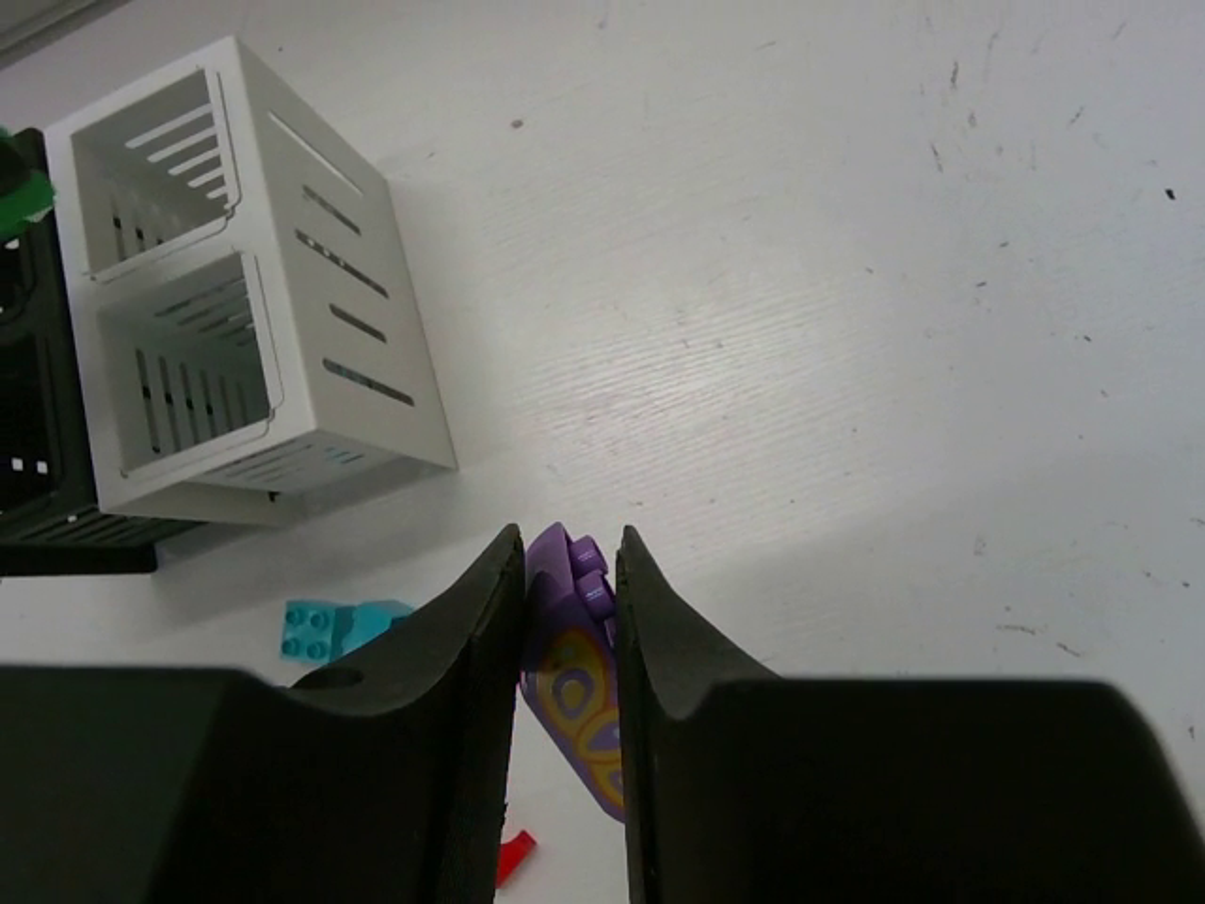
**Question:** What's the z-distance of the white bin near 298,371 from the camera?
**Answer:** Roughly 29.0 cm

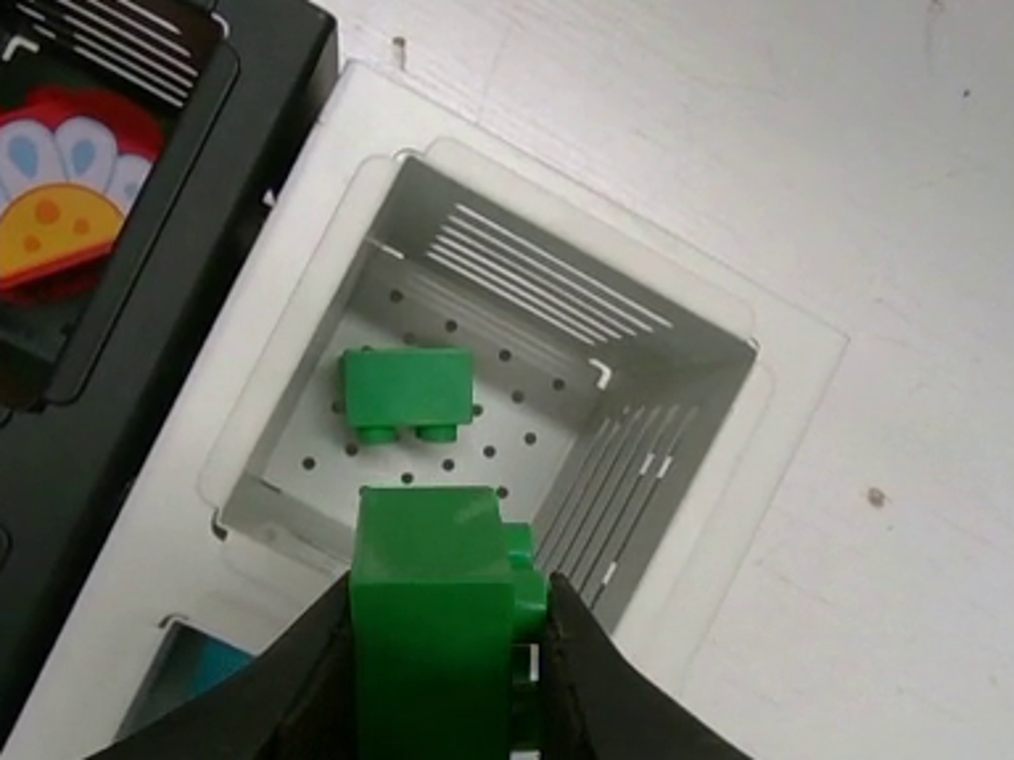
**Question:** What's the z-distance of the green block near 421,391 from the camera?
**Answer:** Roughly 25.7 cm

